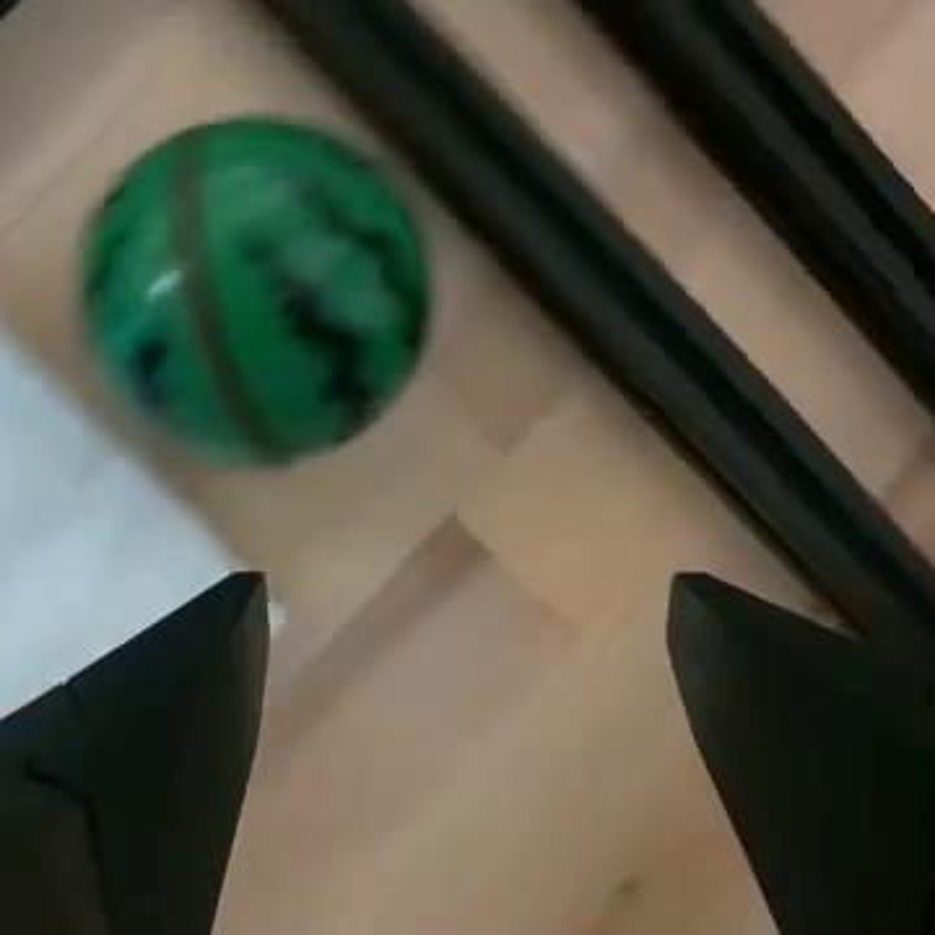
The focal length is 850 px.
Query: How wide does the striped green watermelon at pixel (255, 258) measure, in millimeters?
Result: 58 millimeters
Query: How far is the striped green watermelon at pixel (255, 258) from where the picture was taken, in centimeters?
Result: 13.4 centimeters
